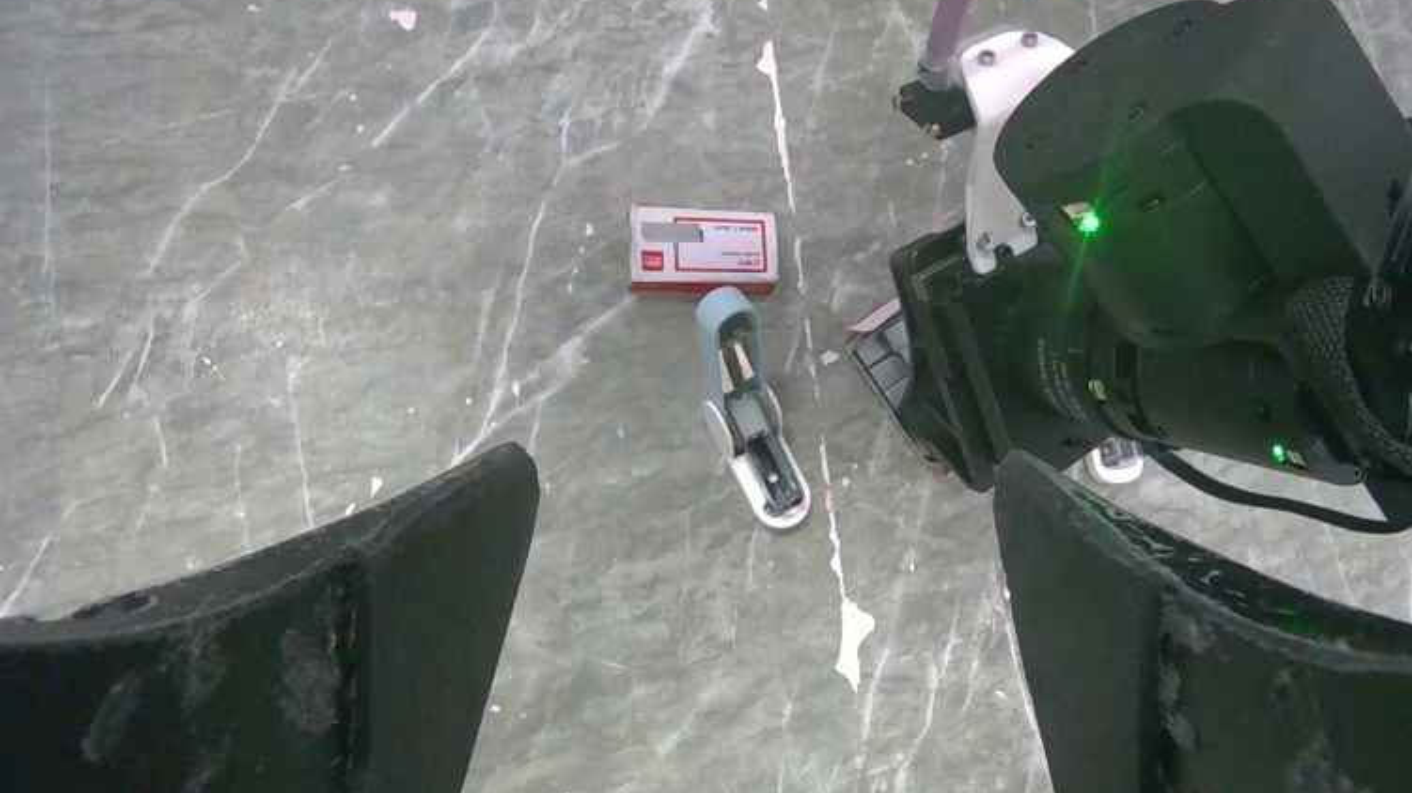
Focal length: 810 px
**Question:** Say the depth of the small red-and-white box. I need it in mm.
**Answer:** 376 mm

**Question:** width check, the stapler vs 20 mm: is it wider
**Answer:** yes

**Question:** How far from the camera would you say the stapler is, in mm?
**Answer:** 359 mm

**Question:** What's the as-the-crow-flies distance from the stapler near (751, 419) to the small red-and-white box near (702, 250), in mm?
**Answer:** 82 mm

